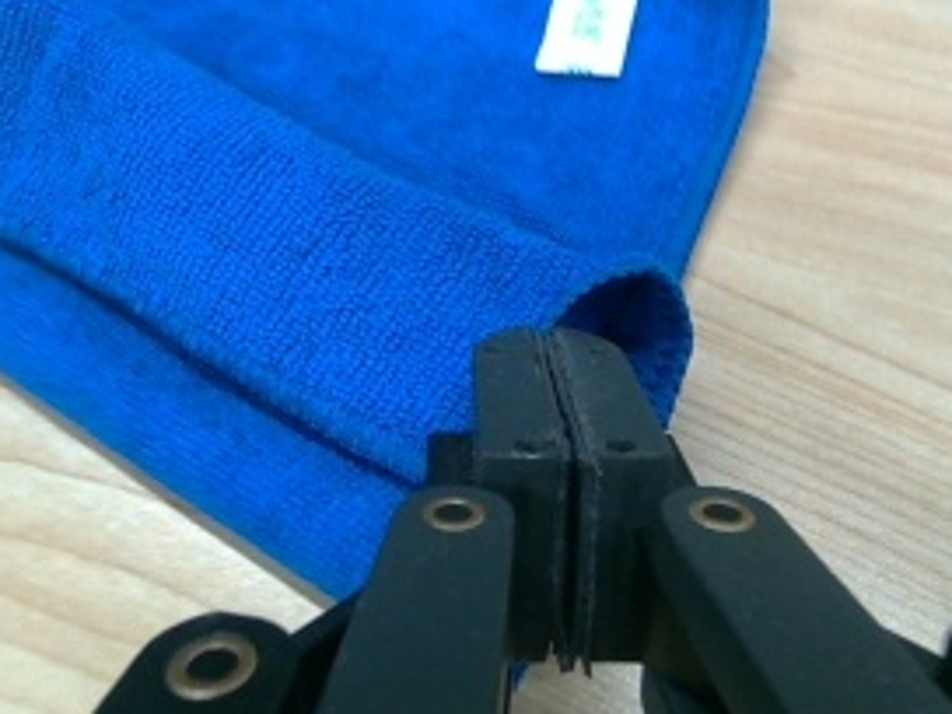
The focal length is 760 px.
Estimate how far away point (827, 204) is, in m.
0.159
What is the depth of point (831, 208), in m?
0.158
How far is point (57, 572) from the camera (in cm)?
13.6
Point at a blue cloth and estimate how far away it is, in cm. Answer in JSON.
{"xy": [194, 152], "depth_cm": 15.2}
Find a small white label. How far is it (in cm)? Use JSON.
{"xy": [586, 36], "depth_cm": 18.6}
